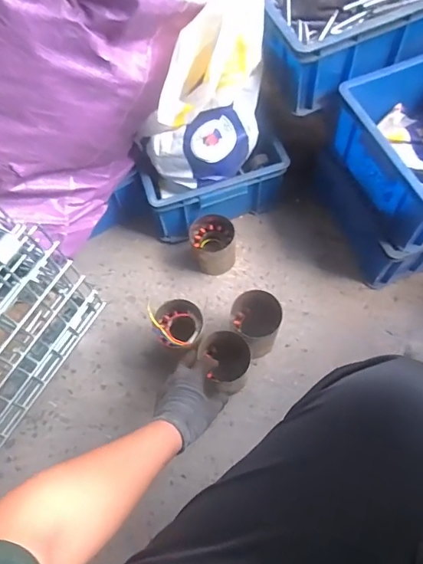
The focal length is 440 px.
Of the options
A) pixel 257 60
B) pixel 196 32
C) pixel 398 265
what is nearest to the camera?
pixel 196 32

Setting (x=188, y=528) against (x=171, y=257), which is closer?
(x=188, y=528)

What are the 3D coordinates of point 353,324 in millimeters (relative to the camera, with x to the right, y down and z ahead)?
(286, 86, 888)

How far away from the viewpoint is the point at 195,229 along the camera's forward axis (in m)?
0.930

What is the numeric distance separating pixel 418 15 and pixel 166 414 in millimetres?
753

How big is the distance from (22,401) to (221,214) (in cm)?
53.1

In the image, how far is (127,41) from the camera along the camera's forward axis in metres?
0.620

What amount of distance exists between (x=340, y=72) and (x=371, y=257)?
1.128 feet

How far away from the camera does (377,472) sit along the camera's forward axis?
0.341 meters

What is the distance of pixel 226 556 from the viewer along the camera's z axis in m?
0.354

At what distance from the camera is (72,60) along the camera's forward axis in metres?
0.593

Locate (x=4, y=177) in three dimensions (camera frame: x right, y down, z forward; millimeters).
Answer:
(-317, -160, 680)

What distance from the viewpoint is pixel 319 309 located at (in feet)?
2.987

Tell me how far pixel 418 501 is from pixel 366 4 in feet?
2.718

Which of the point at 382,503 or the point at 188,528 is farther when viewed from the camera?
the point at 188,528

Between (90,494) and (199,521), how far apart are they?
0.339 feet

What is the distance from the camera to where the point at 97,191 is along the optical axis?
0.810 metres

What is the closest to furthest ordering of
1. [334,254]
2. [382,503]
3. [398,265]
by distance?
[382,503] → [398,265] → [334,254]

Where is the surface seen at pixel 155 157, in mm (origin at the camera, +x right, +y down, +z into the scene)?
(-107, -237, 849)

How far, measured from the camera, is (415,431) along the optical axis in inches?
13.33

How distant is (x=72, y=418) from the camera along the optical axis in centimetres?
84.0

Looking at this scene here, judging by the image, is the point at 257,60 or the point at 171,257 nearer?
the point at 257,60

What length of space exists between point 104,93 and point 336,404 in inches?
20.90
